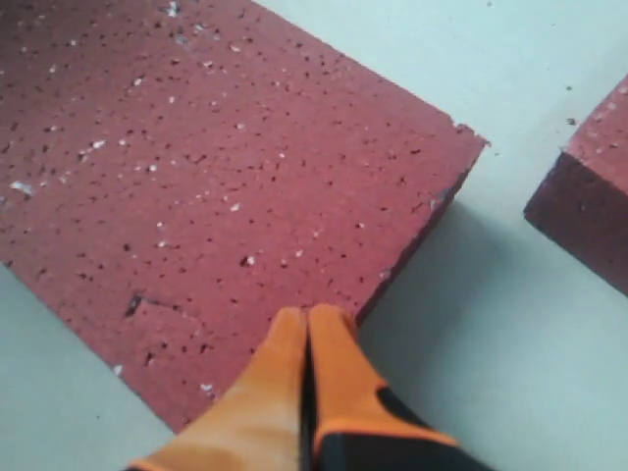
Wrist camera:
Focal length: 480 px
### Report the depth value at point (23,392). A rough figure will do.
175 mm

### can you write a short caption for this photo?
orange gripper fingers over a pitted red block, with another block off to the right.

### Of point (528,124) and the red brick @ (196,167), which lies nearer to the camera?
the red brick @ (196,167)

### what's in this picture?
a close-up from a gripper camera shows two speckled reddish blocks on a pale surface, with the gripper's orange fingertips poking in at the bottom.

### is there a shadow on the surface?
yes, there's a soft shadow on it.

